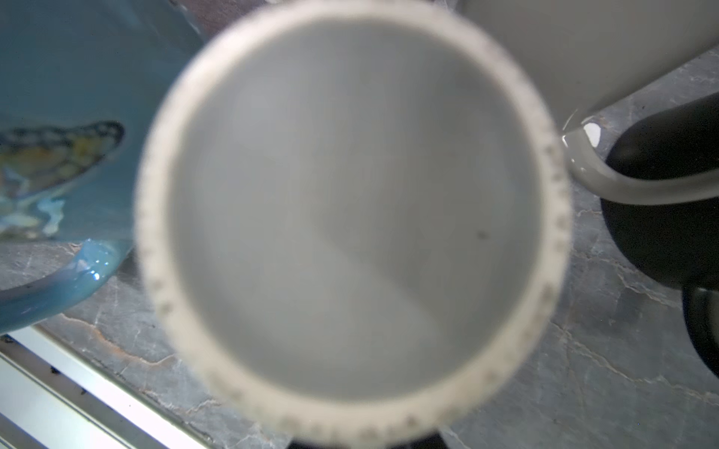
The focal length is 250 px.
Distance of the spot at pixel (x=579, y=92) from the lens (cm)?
8.8cm
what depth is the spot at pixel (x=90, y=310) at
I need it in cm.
13.2cm
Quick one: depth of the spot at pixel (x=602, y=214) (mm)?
132mm
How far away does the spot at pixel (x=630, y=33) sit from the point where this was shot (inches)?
2.6in
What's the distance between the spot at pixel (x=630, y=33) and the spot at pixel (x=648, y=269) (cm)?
11.7cm
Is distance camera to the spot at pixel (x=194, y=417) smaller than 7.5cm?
no
